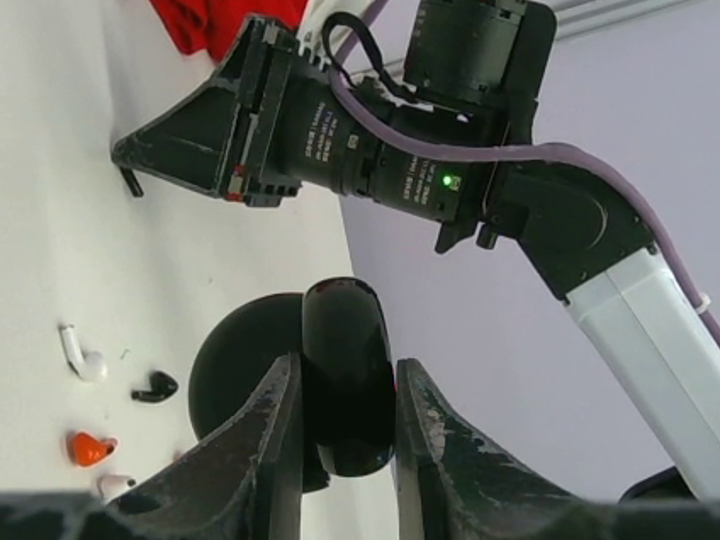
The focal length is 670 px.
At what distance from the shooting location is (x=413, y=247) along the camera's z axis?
90.0cm

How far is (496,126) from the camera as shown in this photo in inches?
13.23

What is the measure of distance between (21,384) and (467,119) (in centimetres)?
24.7

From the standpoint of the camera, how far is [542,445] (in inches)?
32.54

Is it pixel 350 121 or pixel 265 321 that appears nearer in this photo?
pixel 265 321

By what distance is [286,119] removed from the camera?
35.5cm

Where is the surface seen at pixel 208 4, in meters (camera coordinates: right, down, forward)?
(-0.124, -0.216, 0.542)

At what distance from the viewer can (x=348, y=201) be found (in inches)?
36.77

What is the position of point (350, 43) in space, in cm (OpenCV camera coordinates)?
(-0.5, -12.7, 37.5)

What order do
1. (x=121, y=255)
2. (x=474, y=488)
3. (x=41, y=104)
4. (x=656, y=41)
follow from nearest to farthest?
1. (x=474, y=488)
2. (x=41, y=104)
3. (x=121, y=255)
4. (x=656, y=41)

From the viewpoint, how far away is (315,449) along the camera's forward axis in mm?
142

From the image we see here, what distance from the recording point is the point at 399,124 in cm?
34.4

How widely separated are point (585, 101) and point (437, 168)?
60.1cm

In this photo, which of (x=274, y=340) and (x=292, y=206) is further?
(x=292, y=206)

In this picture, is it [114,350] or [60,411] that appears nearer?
[60,411]

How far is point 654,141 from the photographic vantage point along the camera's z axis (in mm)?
828

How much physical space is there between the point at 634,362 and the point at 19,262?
30.8cm

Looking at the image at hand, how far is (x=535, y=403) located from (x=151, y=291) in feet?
1.894

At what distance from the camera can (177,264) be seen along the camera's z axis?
0.438 m

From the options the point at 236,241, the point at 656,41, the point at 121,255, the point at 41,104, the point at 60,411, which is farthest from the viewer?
the point at 656,41

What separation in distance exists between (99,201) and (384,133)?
16.5 centimetres

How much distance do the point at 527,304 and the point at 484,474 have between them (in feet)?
2.594

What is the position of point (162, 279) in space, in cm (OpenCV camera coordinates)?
(-12.4, 0.6, 41.5)
